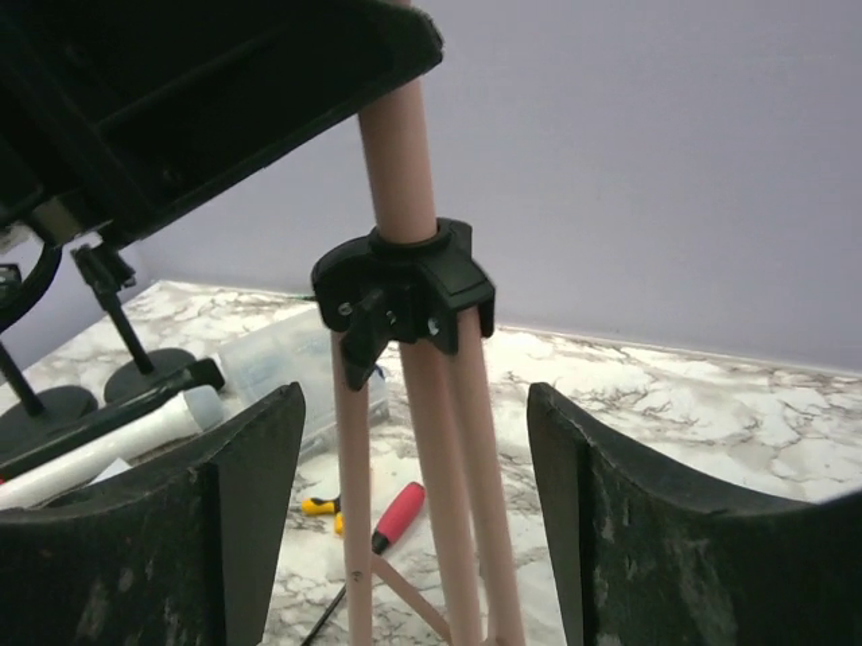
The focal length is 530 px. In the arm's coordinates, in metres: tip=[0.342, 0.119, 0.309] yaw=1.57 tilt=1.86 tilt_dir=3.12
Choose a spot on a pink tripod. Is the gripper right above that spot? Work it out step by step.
Pink tripod: pixel (406, 283)
Where the gripper would land: (455, 630)
Gap right in the image ≈ -0.001 m
Gap up in the image ≈ 0.025 m
Image right, in the arm's axes = (cos(yaw), sin(yaw)) = (cos(1.57), sin(1.57)) = (0.001, 1.000)
Image up, in the arm's axes = (-sin(yaw), cos(yaw)) = (-1.000, 0.001)
Move = gap right · image right + gap up · image up = -0.001 · (0.001, 1.000) + 0.025 · (-1.000, 0.001) = (-0.025, -0.001) m
Goal = tip + move = (0.342, 0.119) + (-0.025, -0.001) = (0.317, 0.118) m
Length of the move = √((-0.025)² + (-0.001)²) = 0.025 m
Lined up (within 0.02 m)? 0.025 ≥ 0.02, so no
